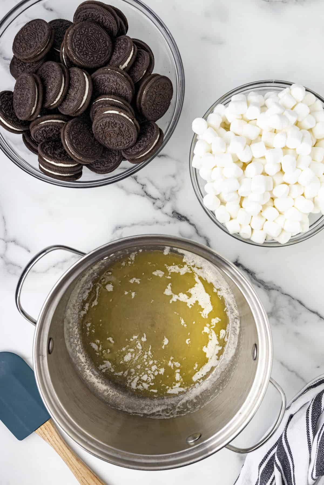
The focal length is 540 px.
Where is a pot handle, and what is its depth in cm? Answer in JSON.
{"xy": [29, 269], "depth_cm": 51.5}
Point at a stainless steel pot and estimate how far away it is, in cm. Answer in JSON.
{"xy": [144, 430], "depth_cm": 57.1}
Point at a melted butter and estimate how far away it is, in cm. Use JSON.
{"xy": [154, 323], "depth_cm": 58.8}
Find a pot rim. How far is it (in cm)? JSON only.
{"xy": [184, 453], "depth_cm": 52.6}
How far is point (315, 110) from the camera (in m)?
0.507
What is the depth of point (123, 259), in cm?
58.6
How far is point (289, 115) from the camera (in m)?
0.486
